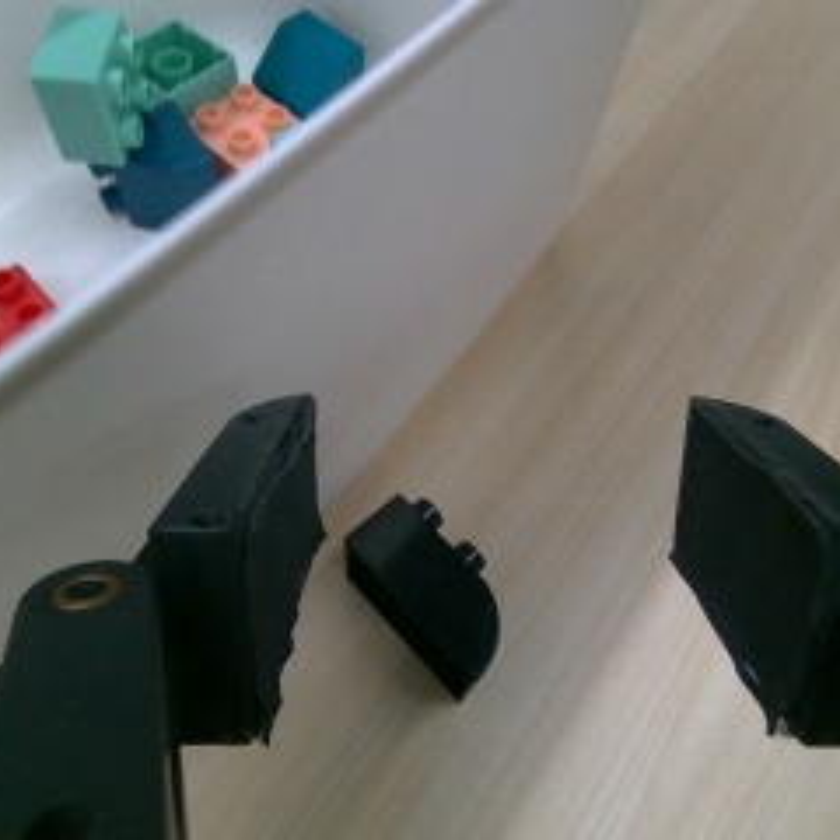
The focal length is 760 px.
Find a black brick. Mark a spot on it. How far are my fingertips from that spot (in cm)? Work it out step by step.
Where the fingertips would meet: pixel (501, 470), depth ~ 11.4 cm
Black brick: pixel (428, 589), depth ~ 18.6 cm
Ahead = object depth - fingertip depth = 18.6 - 11.4 = 7.2 cm
Right of the fingertips ~ -1.2 cm
Down from the fingertips ~ 3.4 cm
Distance = sqrt(ahead**2 + right**2 + down**2) = sqrt(7.2**2 + (-1.2)**2 + 3.4**2) = 8.1 cm
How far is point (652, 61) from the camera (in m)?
0.341
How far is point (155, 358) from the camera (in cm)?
9.5
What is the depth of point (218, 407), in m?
0.108
